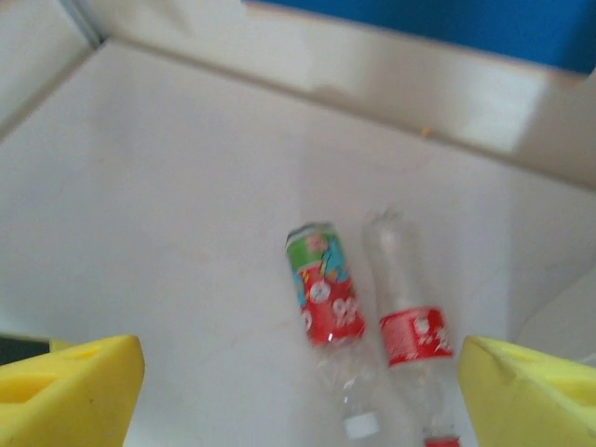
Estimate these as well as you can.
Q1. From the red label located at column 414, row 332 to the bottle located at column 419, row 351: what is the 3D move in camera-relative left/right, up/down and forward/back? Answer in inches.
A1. 0.1 right / 0.6 down / 0.3 back

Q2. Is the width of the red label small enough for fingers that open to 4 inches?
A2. yes

